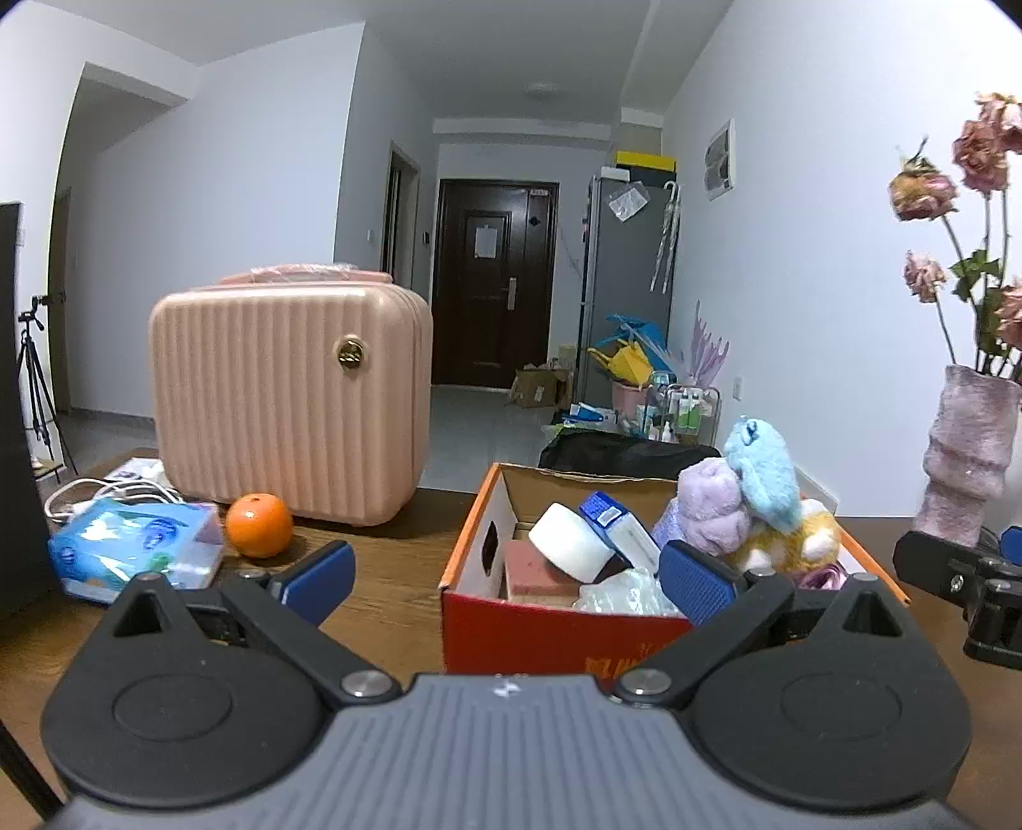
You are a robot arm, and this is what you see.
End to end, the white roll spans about 5.8cm.
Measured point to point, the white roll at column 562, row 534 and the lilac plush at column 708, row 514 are 10.3cm apart.
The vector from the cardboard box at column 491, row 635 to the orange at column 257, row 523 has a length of 23.5cm.
